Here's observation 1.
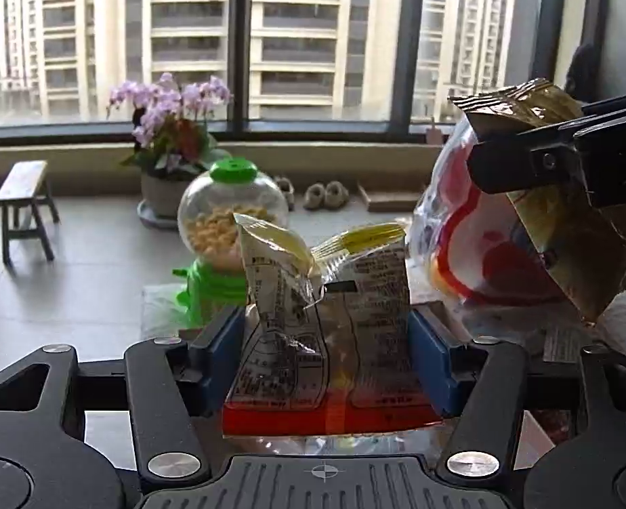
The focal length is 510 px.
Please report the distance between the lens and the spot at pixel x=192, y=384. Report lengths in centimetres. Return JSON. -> {"result_cm": 10}
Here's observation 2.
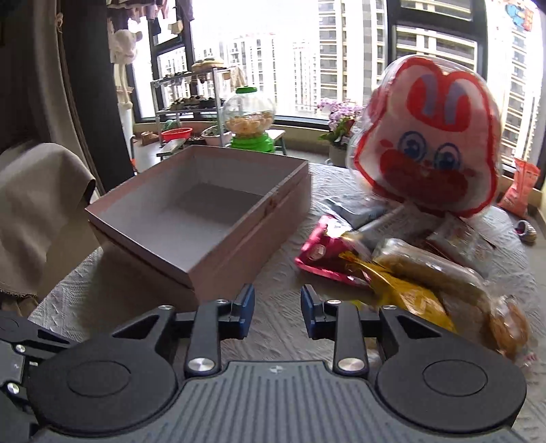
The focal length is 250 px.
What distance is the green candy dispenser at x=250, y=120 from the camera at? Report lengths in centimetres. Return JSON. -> {"result_cm": 36}
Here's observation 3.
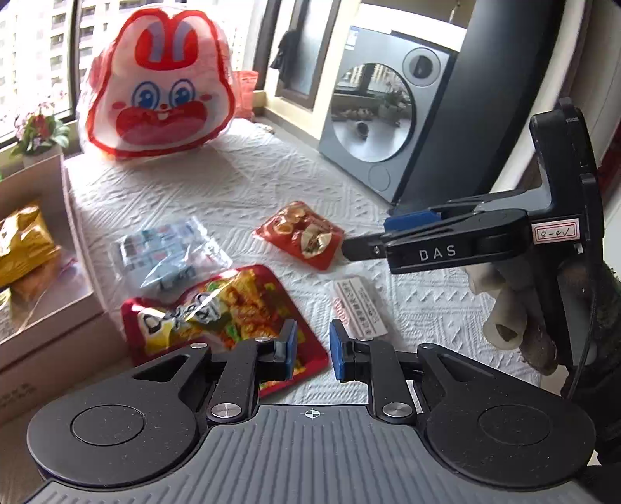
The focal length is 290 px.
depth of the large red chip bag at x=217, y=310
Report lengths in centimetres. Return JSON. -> {"result_cm": 19}
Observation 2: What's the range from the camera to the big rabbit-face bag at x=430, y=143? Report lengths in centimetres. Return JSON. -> {"result_cm": 25}
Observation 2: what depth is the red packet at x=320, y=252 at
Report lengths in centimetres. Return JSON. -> {"result_cm": 24}
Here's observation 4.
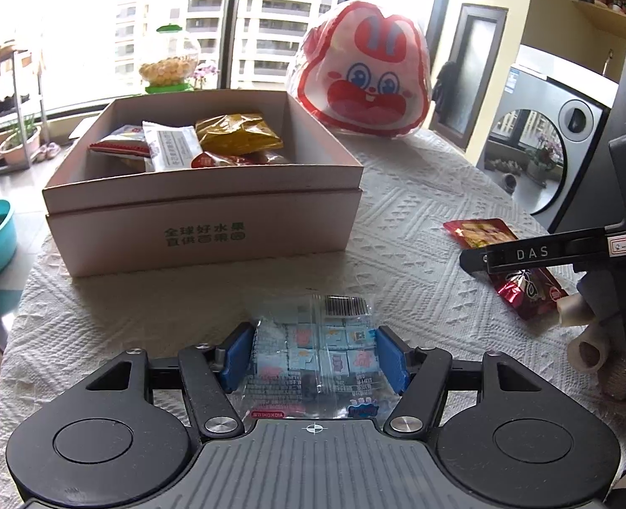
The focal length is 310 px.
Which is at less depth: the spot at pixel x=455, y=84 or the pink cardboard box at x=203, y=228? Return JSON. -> {"result": "pink cardboard box at x=203, y=228"}
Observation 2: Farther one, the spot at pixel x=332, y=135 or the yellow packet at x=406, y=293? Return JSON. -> {"result": "spot at pixel x=332, y=135"}
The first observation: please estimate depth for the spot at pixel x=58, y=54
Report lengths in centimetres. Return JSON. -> {"result_cm": 180}
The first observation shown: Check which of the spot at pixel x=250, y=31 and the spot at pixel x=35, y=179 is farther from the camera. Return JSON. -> {"result": "spot at pixel x=250, y=31"}
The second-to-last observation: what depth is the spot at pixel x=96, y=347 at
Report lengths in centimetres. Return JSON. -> {"result_cm": 13}
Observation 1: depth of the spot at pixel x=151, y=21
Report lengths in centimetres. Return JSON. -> {"result_cm": 180}
